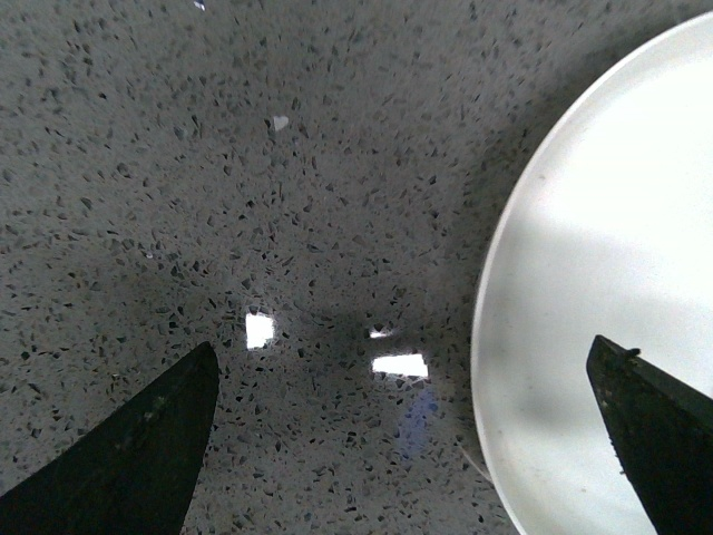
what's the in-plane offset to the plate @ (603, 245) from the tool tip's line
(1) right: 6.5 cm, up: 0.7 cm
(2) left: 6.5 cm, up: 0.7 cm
1
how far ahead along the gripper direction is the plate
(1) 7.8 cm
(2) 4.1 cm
2
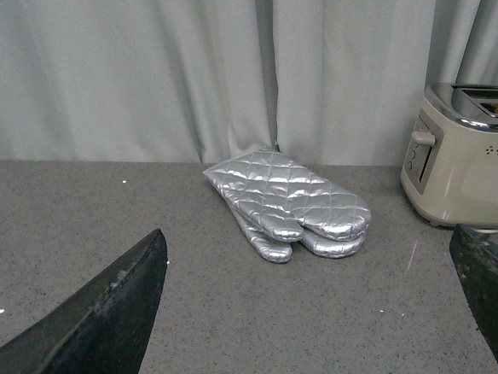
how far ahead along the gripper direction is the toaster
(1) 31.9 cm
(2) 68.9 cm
1
